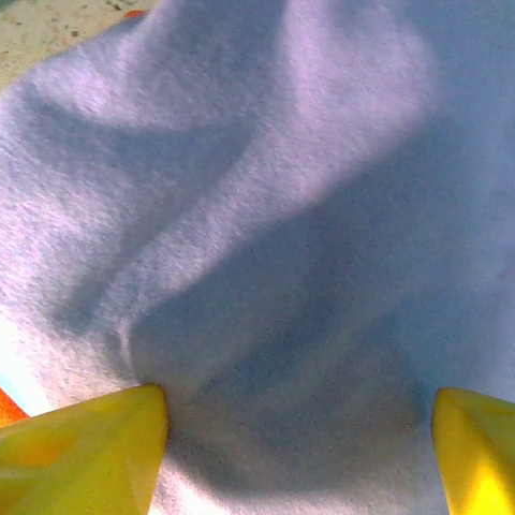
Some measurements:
How far is the lavender cloth near [304, 194] in front of your fingers, counting only the gripper's forward direction (inches)? -> The lavender cloth near [304, 194] lies ahead of the gripper tips, along the gripper axis, by 1.1in.
In the wrist-mounted camera's picture, how far above or below the tool's aim does the lavender cloth near [304, 194] appear (inches)? -> The gripper's vertical error to the lavender cloth near [304, 194], expressed in its own frame, is 1.6in up.
